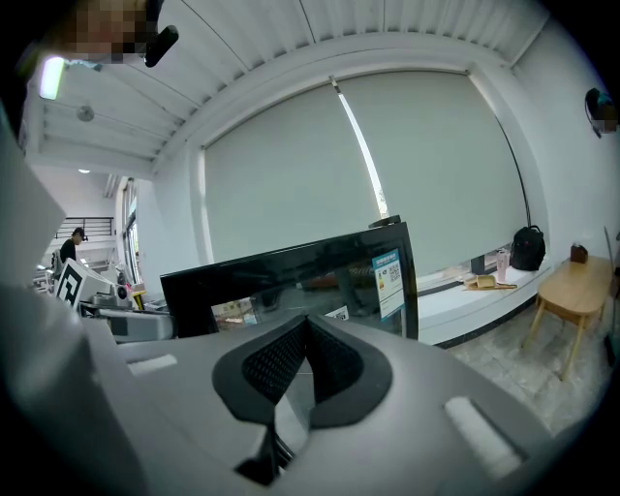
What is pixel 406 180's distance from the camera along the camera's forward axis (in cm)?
87.5

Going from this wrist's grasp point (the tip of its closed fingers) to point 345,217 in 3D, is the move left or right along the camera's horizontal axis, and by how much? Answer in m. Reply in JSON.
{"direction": "right", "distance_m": 0.275}

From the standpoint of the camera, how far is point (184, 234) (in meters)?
1.298

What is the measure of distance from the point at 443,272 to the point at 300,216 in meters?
1.508

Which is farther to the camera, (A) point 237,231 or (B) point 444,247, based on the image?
(A) point 237,231

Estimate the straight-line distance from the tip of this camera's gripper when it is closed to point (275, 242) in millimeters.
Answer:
1143

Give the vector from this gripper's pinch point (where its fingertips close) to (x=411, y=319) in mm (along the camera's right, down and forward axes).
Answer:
(207, 93, 128)

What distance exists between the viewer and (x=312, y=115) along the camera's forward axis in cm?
103.8

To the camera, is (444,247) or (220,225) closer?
(444,247)

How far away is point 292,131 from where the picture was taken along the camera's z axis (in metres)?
1.097

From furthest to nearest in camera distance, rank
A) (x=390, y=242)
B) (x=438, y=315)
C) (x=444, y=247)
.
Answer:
(x=444, y=247) → (x=438, y=315) → (x=390, y=242)

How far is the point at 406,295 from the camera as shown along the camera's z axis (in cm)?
23.2

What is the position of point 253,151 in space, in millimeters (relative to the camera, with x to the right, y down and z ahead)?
(-529, -885, 1206)

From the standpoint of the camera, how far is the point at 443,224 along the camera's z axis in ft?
2.703

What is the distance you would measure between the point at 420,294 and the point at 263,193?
1630 millimetres

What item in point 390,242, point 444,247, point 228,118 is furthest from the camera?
point 228,118

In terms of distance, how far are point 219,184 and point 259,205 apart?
23.17 inches

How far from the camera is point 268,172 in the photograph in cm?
117.8

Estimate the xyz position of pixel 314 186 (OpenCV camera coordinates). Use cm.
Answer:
(4.1, -45.3, 109.3)

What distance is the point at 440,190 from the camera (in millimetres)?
806

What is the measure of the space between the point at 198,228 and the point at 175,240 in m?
0.440

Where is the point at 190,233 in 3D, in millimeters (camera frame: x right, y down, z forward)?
(-1219, -111, 1263)

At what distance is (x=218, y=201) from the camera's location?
1344 millimetres

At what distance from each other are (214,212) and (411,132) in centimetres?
192.4

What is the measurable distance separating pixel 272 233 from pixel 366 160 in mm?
946

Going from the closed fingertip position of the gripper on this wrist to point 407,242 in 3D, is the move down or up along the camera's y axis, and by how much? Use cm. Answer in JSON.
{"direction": "up", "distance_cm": 5.7}

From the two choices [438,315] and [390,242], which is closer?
[390,242]
